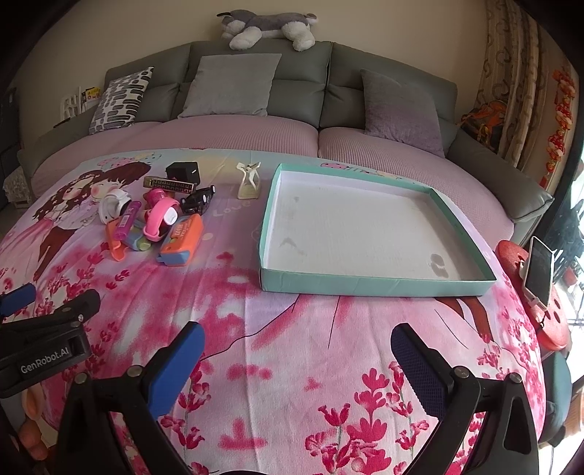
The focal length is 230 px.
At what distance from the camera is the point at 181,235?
0.219 m

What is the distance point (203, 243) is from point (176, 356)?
184mm

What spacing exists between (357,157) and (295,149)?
16.9cm

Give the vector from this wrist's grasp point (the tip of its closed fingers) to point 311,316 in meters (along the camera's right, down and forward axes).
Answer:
(0.012, 0.014, 0.062)

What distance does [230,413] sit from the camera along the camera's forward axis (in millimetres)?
120

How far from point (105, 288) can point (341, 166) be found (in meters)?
0.466

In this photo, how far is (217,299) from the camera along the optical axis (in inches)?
7.43

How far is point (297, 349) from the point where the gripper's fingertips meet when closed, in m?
0.050

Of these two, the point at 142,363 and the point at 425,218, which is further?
the point at 425,218

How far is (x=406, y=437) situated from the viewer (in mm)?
111

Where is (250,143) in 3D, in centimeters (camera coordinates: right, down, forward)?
(-12.1, -30.6, 53.6)

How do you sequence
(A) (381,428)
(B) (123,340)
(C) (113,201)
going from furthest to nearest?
(C) (113,201), (B) (123,340), (A) (381,428)

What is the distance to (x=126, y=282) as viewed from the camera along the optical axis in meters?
0.184

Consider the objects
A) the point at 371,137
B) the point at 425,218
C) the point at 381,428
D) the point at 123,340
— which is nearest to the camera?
the point at 381,428

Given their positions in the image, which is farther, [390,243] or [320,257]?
[390,243]

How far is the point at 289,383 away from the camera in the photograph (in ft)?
0.472

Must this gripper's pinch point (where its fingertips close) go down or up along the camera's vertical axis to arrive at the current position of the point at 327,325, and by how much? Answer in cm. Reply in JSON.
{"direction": "down", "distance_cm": 2.1}

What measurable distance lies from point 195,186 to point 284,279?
7.80 inches

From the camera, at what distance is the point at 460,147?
83.9cm

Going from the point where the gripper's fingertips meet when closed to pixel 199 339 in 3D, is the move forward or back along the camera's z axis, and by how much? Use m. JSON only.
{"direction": "back", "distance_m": 0.030}

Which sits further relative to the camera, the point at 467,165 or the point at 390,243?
the point at 467,165

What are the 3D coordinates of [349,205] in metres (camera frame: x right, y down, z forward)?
(0.081, -0.079, 0.325)

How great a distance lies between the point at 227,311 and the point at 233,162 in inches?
13.03

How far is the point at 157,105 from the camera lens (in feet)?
2.726

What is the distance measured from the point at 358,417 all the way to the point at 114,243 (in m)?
0.294

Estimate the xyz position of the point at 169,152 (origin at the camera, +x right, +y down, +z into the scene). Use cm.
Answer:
(-30.7, -25.6, 43.8)

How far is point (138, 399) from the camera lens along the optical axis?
0.048 meters
